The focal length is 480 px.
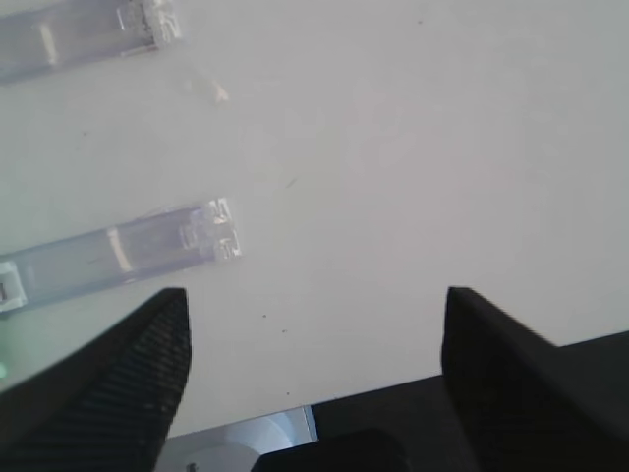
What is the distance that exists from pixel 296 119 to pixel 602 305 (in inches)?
8.40

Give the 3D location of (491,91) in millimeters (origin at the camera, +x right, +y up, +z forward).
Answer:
(100, 74, 275)

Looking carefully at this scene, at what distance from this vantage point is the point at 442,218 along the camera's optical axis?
282 millimetres

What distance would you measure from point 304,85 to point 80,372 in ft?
0.722

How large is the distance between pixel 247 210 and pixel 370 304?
91 mm

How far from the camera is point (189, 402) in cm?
28.9

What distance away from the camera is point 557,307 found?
0.289 metres

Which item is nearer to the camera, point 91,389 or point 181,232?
point 91,389

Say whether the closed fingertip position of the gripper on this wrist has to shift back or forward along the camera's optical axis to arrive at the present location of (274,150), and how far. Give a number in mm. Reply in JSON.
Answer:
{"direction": "forward", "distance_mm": 153}

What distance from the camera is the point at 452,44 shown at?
27.2 cm

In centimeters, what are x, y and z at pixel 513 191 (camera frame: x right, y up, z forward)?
(11.5, 1.7, 28.2)

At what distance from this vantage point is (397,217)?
28.1cm

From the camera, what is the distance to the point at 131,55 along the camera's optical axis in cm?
26.7

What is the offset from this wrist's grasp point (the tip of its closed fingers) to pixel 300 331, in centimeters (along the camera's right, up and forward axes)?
(-1.0, -4.1, 16.4)

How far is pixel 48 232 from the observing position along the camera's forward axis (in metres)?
0.276

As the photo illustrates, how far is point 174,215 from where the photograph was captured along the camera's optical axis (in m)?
0.278

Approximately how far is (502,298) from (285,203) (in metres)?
0.141

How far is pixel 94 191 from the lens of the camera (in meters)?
0.275

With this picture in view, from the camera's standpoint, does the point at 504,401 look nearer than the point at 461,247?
Yes

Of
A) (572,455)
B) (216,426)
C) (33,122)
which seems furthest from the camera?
(216,426)

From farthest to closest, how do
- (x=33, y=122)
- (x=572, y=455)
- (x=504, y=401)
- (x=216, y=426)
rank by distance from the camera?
(x=216, y=426) → (x=33, y=122) → (x=504, y=401) → (x=572, y=455)

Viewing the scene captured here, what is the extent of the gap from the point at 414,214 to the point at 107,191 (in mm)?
177

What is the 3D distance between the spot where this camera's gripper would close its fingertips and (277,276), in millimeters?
162

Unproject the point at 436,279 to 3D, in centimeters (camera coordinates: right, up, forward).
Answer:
(7.1, -3.5, 28.5)

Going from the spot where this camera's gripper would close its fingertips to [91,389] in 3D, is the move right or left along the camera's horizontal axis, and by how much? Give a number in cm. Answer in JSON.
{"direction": "left", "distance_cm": 3.4}

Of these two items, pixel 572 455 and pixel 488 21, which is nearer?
pixel 572 455

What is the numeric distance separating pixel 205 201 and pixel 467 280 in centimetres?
16.1
